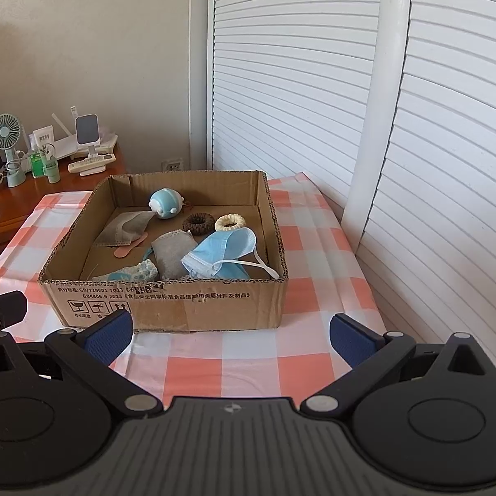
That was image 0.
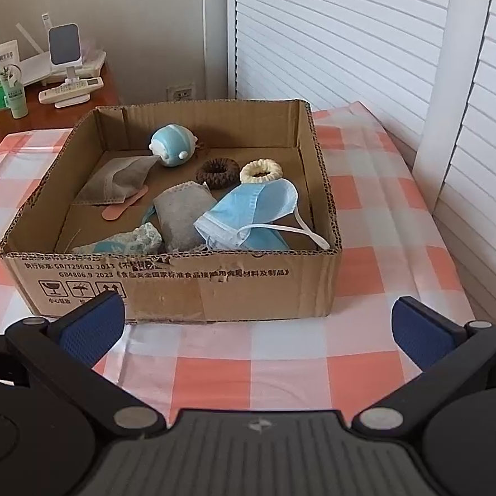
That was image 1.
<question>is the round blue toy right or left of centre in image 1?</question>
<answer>Left.</answer>
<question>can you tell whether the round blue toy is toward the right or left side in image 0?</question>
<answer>Left.</answer>
